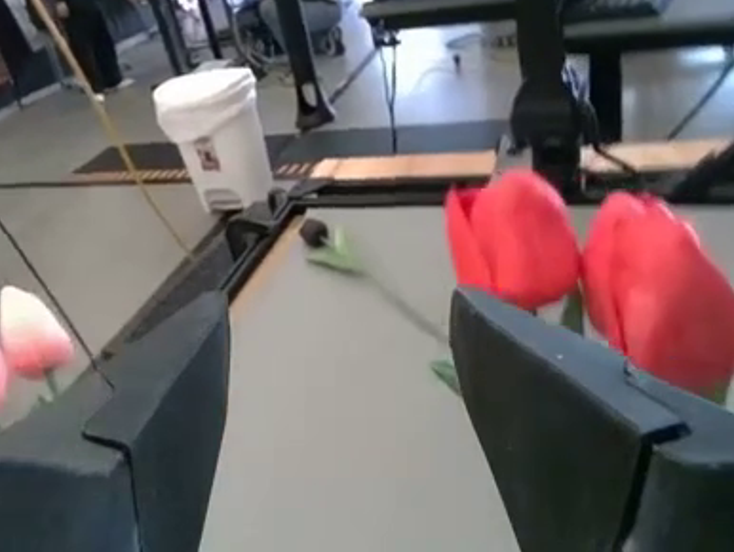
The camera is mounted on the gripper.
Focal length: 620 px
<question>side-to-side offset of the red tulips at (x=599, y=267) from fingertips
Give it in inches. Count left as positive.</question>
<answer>-3.2</answer>
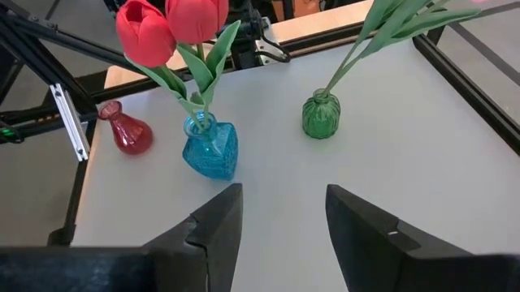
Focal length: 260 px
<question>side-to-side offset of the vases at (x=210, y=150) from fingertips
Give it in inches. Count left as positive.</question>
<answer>3.3</answer>
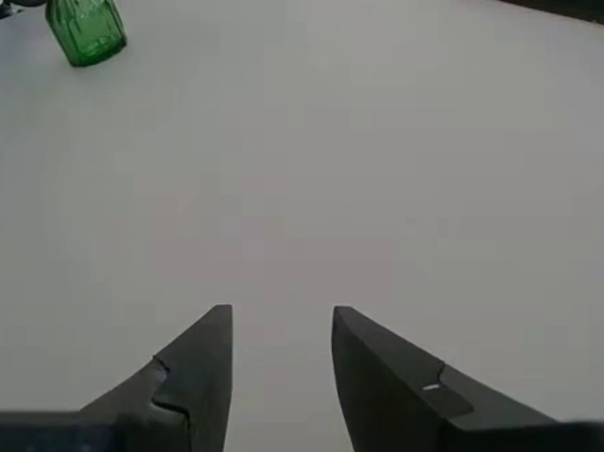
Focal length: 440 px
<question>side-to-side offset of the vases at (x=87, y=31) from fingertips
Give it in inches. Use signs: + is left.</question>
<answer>6.2</answer>
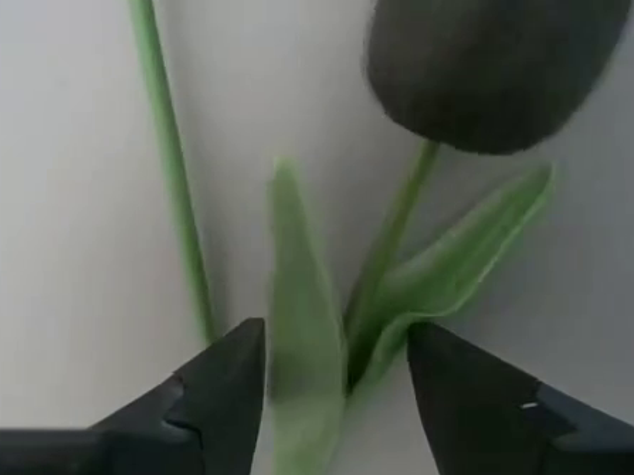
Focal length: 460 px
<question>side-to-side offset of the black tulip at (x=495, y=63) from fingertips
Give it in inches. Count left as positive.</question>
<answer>-1.0</answer>
